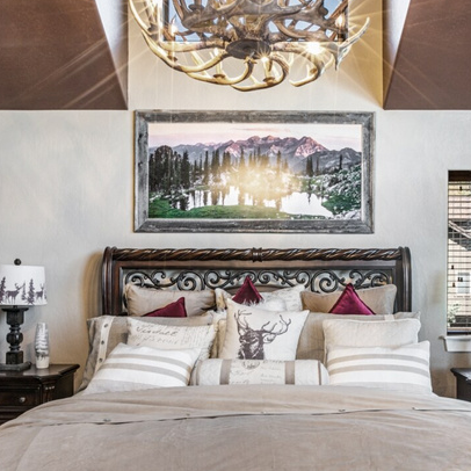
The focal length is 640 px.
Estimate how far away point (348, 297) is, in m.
3.803
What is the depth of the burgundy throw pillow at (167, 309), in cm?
384.0
